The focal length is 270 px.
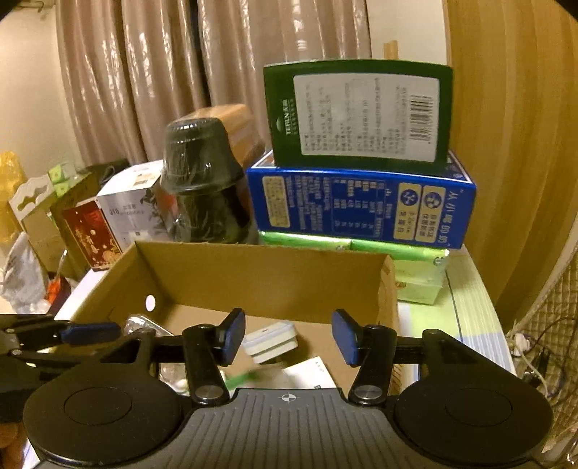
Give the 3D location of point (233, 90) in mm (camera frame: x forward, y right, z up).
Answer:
(1168, -278, 791)

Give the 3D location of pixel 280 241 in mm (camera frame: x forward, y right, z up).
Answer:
(379, -12, 9)

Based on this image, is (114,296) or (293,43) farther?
(293,43)

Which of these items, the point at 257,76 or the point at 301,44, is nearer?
the point at 301,44

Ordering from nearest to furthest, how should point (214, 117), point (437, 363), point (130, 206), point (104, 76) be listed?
1. point (437, 363)
2. point (214, 117)
3. point (130, 206)
4. point (104, 76)

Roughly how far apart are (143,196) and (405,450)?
0.436 metres

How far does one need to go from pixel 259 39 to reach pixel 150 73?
0.604 metres

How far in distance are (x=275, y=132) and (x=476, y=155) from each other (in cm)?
41.0

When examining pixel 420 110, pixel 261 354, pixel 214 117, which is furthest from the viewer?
pixel 214 117

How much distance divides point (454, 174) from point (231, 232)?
31.4 cm

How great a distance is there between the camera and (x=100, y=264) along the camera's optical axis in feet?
1.605

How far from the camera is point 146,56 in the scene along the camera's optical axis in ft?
3.302

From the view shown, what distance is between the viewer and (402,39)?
20.42 inches

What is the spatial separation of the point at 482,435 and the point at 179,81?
152.4cm

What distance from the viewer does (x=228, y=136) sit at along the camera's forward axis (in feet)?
1.066

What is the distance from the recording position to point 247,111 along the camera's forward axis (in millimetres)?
379

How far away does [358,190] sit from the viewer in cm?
30.0

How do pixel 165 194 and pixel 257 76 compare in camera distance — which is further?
pixel 257 76

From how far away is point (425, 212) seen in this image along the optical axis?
0.287 meters

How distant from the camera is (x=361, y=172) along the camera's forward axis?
0.290 metres

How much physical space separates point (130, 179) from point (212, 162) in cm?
19.2

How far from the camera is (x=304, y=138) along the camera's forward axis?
0.946 ft

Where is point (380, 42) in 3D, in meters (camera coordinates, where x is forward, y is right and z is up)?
(0.741, 0.338, 0.766)
